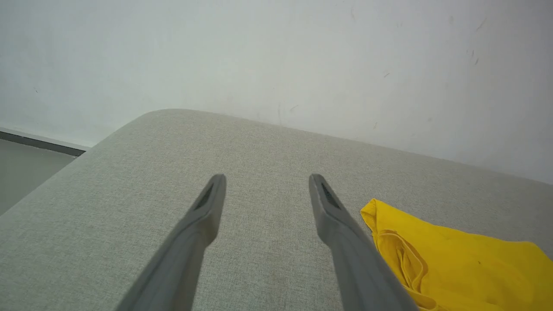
Nearer to camera: the point at <250, 255>, or the point at <272, 52>?
Answer: The point at <250, 255>.
What's the depth to the point at <328, 47>? In millimetres, please. A rough figure will do.
Answer: Around 488 millimeters.
The point at <416, 273> — depth? In millimetres, please. A rough figure will do.
Answer: Around 215 millimeters.
Find the distance between the point at <97, 254> and the camera. In millimetres, please. A rough figure will do.
Answer: Around 199 millimeters.
Which one is closer up, the point at <59, 141> or the point at <431, 49>?
Answer: The point at <431, 49>.
Please give distance of the point at <250, 255> from the point at <59, 141>. In millimetres, please. A rough figure will do.
Answer: Around 1082 millimeters.
